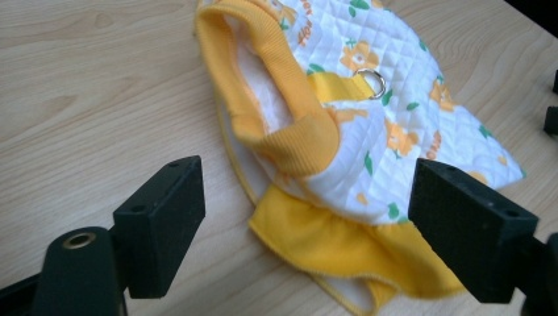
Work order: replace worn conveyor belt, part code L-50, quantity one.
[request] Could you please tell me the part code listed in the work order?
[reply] The part code listed is L-50.
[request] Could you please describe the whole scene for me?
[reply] A small quilted garment, white with orange flowers and green leaves, lies on a pale wood-grain surface. It has yellow ribbed trim, a yellow ruffle and a small metal ring on a yellow tab. Black gripper fingers reach in from the left and right sides of the view.
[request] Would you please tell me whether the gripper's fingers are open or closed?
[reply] They are open.
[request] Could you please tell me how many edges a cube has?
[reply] Twelve edges.
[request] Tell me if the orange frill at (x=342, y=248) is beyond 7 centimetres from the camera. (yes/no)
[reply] Yes.
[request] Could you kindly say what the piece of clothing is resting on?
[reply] A light wood-grain surface.
